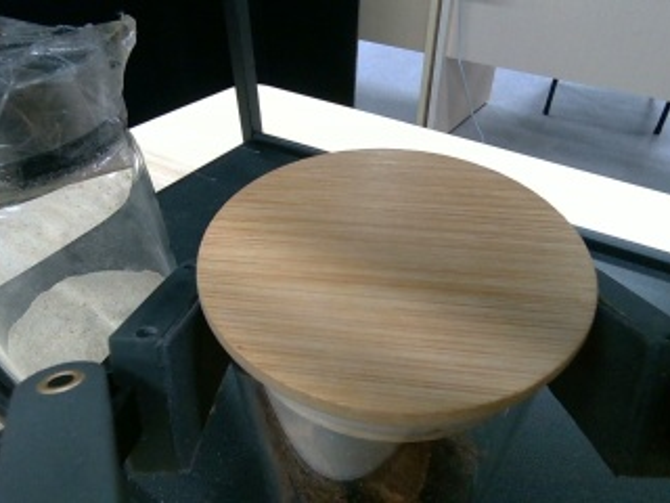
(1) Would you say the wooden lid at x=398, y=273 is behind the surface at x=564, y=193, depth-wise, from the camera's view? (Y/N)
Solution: N.
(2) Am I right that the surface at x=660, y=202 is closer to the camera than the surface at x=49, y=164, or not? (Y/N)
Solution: N.
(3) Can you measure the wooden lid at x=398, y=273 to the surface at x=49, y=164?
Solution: 7.7 cm.
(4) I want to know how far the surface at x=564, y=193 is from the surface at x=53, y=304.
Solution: 27.0 cm.
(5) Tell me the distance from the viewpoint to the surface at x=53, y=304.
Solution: 11.3 cm.
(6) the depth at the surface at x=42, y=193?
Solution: 9.8 cm.
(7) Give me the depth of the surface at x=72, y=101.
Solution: 9.5 cm.
